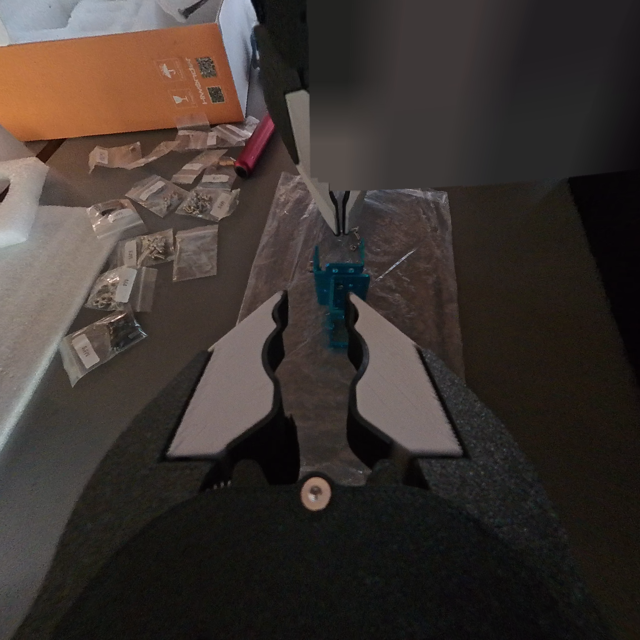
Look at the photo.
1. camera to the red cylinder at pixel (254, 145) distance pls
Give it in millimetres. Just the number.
289
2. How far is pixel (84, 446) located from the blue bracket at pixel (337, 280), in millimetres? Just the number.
205
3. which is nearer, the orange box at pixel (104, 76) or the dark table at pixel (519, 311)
dark table
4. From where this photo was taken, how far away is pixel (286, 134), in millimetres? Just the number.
184
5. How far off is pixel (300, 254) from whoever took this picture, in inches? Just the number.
9.6
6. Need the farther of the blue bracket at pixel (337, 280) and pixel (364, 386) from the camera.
blue bracket at pixel (337, 280)
